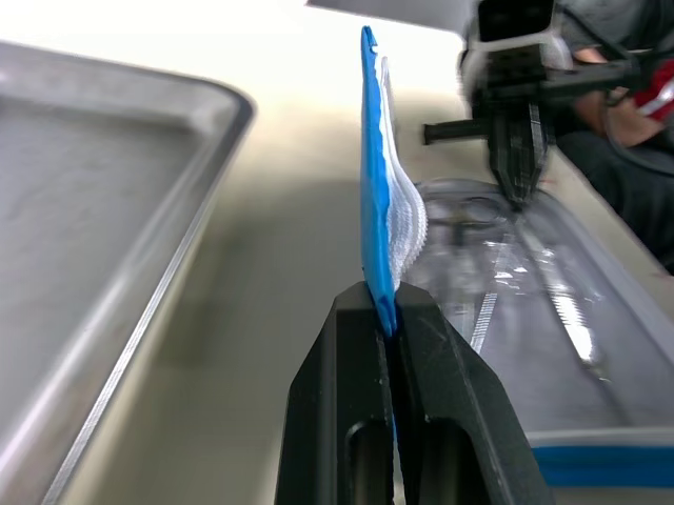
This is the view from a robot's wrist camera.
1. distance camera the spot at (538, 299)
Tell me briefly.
From the viewpoint of this photo, the spot at (538, 299) is 187 millimeters away.
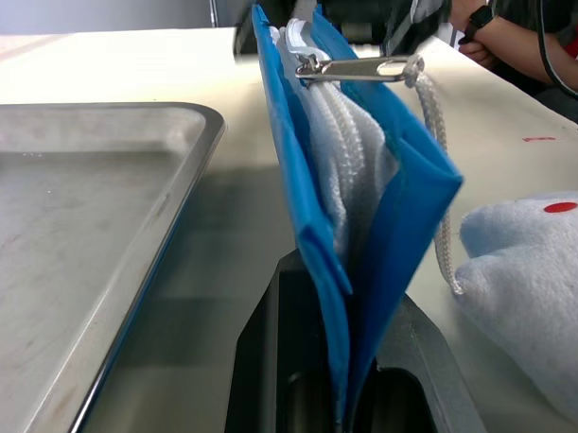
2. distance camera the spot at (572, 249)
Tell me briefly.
From the viewpoint of this photo, the spot at (572, 249) is 88 millimeters away.
